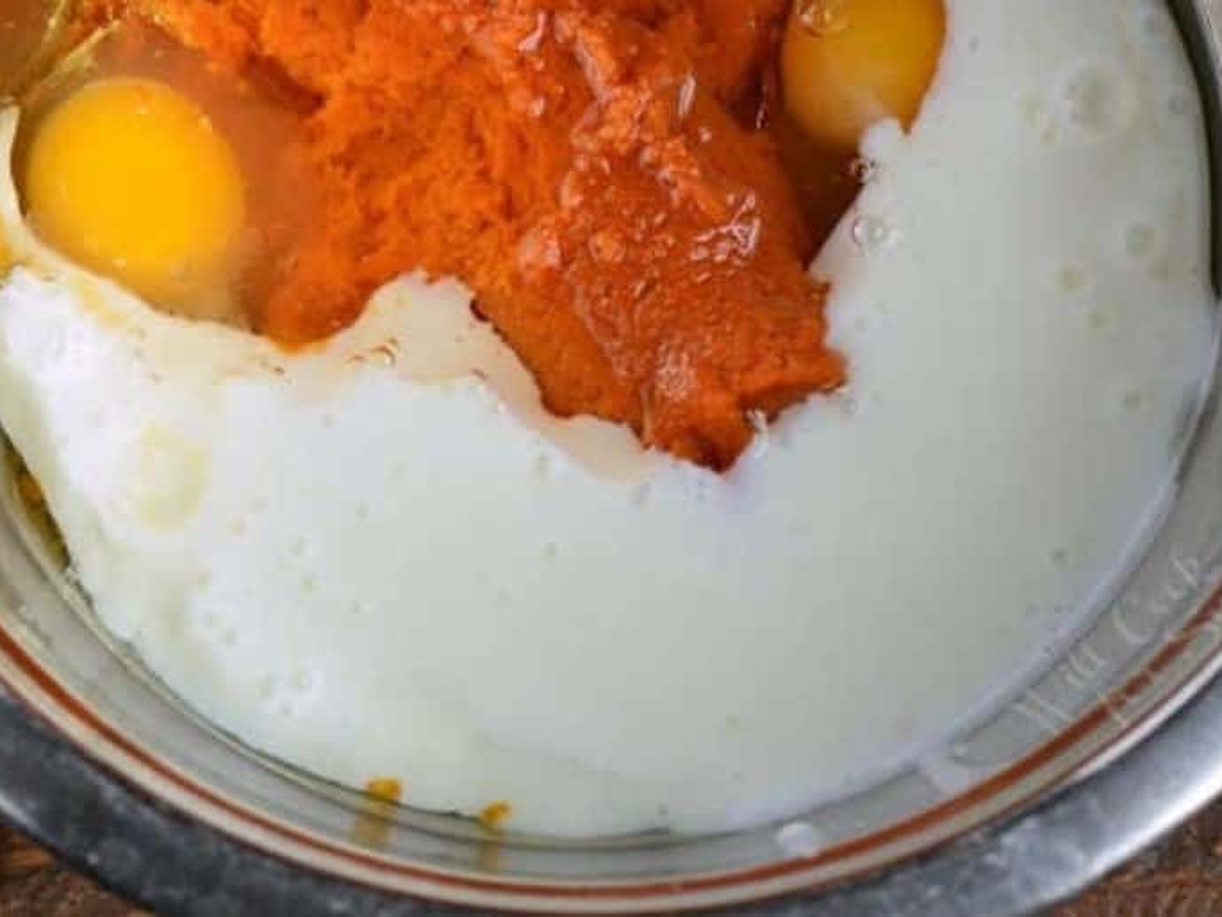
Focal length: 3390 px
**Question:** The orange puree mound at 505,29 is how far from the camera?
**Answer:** approximately 20.3 in

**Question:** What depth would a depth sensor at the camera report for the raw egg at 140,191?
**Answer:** approximately 20.3 in

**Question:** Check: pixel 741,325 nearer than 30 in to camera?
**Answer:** yes

